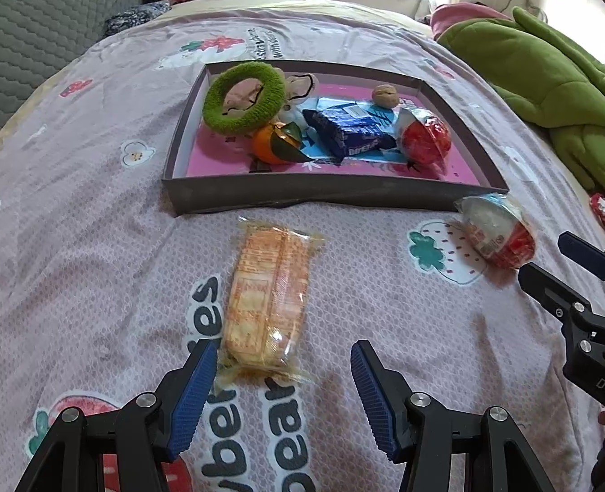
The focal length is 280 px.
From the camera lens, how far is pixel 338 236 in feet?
0.61

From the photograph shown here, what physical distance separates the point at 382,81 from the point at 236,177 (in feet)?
0.95

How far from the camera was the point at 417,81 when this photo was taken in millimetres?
328

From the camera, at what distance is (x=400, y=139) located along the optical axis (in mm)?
232

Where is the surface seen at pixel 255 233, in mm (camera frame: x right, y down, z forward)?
(-27, -7, 157)

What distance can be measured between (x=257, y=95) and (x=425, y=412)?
0.806ft

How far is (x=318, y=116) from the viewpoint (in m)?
0.23

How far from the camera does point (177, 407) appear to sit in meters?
0.07

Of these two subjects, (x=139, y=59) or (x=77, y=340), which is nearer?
(x=77, y=340)

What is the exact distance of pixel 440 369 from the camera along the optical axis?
0.14 m

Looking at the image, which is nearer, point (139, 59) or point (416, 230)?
point (416, 230)

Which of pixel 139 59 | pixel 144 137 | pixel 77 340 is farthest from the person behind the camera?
pixel 139 59

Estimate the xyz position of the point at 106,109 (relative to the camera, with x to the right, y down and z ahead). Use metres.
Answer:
(-0.250, -0.188, 0.264)

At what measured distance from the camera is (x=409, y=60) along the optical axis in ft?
1.45

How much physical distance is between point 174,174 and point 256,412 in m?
0.17

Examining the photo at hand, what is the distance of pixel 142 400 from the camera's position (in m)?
0.07

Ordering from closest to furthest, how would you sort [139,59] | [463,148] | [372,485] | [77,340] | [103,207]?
[372,485], [77,340], [103,207], [463,148], [139,59]

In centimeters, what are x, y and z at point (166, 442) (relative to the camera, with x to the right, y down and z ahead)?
(-3.6, 5.2, 5.4)

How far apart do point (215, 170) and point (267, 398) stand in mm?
175

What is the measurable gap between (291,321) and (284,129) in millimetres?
147

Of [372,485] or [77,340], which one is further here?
[77,340]

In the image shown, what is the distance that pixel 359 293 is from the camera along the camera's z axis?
0.532ft

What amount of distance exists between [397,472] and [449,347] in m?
0.08
